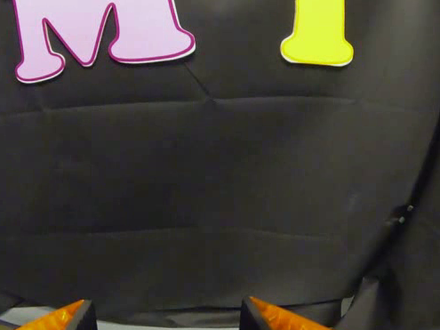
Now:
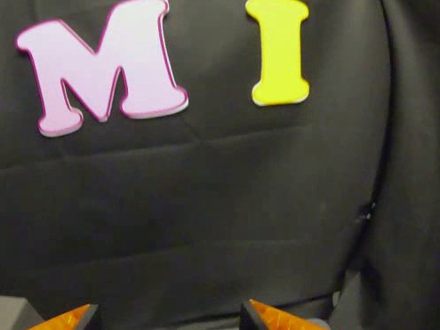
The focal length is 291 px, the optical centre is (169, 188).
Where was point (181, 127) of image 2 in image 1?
[186, 80]
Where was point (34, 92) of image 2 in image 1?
[13, 36]
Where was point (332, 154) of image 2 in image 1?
[372, 135]
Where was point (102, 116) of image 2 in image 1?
[87, 60]
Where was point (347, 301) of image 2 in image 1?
[358, 311]
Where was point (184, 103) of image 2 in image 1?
[190, 49]
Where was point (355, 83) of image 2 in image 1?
[404, 54]
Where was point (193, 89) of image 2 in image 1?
[202, 33]
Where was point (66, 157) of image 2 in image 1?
[45, 110]
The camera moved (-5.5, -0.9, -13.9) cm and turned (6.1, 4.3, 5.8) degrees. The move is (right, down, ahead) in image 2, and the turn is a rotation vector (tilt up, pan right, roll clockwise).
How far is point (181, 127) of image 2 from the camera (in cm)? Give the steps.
Same point in image 1: (186, 80)
Lens distortion: too large to triangulate
Depth: about 63.8 cm
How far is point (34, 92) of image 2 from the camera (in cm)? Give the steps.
Same point in image 1: (13, 36)
Lens distortion: too large to triangulate
Depth: about 58.3 cm
